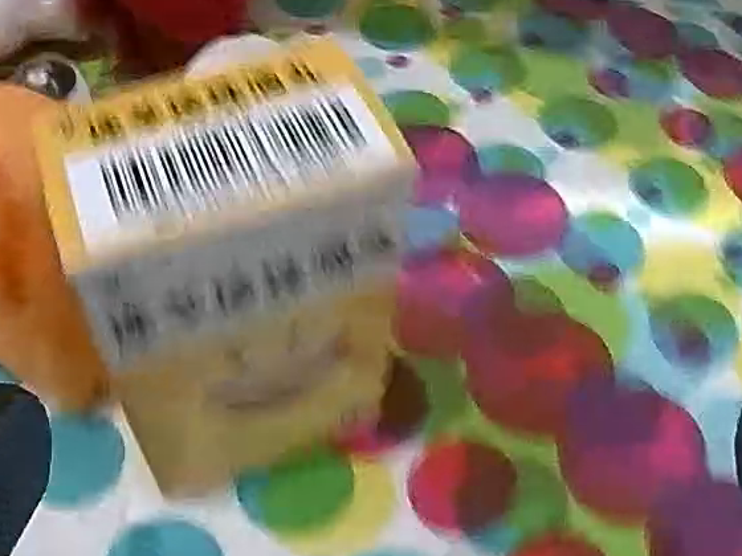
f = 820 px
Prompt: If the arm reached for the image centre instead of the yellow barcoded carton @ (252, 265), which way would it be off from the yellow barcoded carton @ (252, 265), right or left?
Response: right

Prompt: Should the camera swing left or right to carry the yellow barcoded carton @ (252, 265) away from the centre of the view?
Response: right

